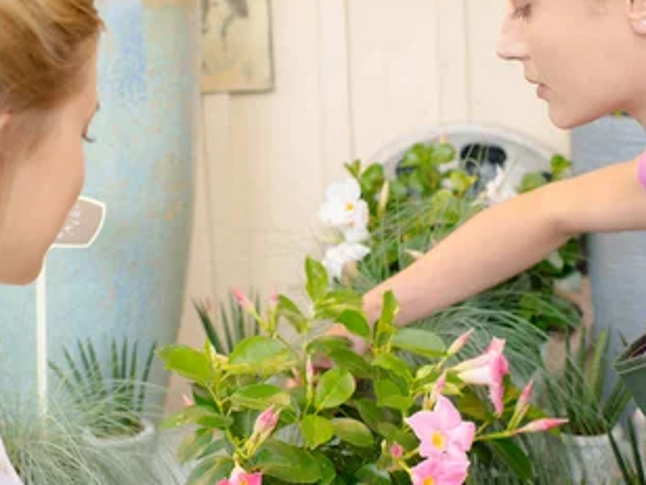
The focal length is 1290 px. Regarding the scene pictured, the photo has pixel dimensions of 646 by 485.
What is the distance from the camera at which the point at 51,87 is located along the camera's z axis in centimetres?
87

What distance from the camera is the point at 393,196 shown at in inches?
89.4

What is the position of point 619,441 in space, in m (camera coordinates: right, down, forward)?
(0.41, 0.27, 1.77)

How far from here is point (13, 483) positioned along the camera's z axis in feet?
3.07

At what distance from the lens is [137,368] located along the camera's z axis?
2.01 m

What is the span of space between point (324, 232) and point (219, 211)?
0.23 meters

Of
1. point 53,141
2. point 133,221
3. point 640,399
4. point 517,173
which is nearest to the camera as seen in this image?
point 53,141

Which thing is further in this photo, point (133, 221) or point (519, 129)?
point (519, 129)

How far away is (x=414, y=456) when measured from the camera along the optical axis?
134 centimetres

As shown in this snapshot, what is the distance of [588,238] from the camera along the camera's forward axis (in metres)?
2.23

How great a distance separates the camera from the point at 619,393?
1.64 metres

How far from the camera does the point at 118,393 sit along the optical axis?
1.70 metres

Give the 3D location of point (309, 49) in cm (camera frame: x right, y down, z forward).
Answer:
(-3, -38, 257)

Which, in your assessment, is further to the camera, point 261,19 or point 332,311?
point 261,19

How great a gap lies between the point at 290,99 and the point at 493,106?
1.33 ft

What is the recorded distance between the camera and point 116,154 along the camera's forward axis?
1934mm

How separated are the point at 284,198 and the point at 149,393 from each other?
0.79 metres

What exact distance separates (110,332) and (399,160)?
2.50ft

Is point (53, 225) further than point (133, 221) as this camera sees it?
No

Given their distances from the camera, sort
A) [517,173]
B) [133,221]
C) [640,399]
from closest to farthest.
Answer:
[640,399], [133,221], [517,173]

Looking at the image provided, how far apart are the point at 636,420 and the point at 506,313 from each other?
24 centimetres

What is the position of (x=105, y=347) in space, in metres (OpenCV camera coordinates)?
(-0.33, 0.16, 1.99)

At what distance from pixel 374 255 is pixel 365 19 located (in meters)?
0.65
